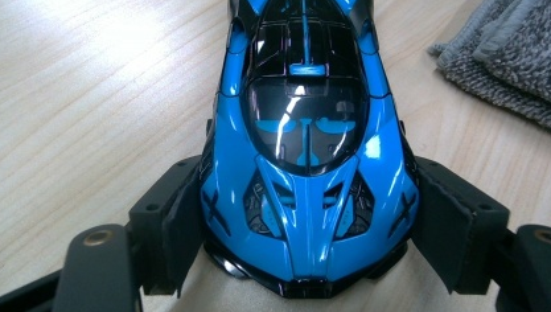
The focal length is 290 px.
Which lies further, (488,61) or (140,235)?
(488,61)

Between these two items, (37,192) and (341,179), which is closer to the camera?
(341,179)

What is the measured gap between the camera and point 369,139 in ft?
0.273

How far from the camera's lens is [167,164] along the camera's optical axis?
0.115 m

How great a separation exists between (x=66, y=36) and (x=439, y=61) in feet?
0.642

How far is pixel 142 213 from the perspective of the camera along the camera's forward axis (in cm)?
6.2

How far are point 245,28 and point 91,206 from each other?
0.283ft

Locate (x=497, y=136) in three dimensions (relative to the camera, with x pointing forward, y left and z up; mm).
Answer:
(124, -97, 8)

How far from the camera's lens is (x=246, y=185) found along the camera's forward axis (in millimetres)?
77

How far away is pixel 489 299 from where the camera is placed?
82mm

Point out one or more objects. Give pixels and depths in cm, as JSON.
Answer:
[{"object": "blue toy car", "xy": [307, 161], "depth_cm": 7.9}]

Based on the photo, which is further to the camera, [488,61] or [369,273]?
[488,61]

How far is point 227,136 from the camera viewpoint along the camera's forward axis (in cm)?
8.3

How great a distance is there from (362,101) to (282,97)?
25mm

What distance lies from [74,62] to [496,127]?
0.203m

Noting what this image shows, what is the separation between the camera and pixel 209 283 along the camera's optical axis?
94 millimetres

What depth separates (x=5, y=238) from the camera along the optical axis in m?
0.100

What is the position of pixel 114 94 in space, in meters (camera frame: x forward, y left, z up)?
(0.134, 0.075, 0.029)
